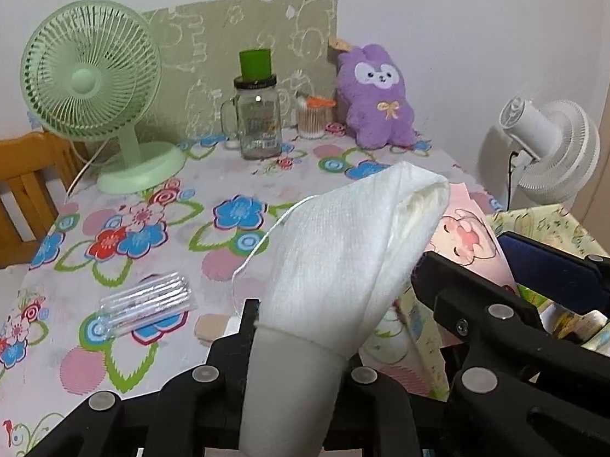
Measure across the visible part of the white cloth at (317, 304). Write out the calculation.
Real span ≈ 2.6 cm
Opposite edges: (269, 280), (371, 332)
Apparent span = √((371 - 269)² + (332 - 280)²) = 114 px
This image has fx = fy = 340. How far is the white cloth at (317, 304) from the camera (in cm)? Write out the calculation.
Depth = focal length · real span / apparent span = 340 · 2.6 / 114 = 7.8 cm
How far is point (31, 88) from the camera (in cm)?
35.6
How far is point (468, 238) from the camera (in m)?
0.122
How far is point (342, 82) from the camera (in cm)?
59.4
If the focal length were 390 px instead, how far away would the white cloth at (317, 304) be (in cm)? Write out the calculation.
Depth = focal length · real span / apparent span = 390 · 2.6 / 114 = 8.9 cm
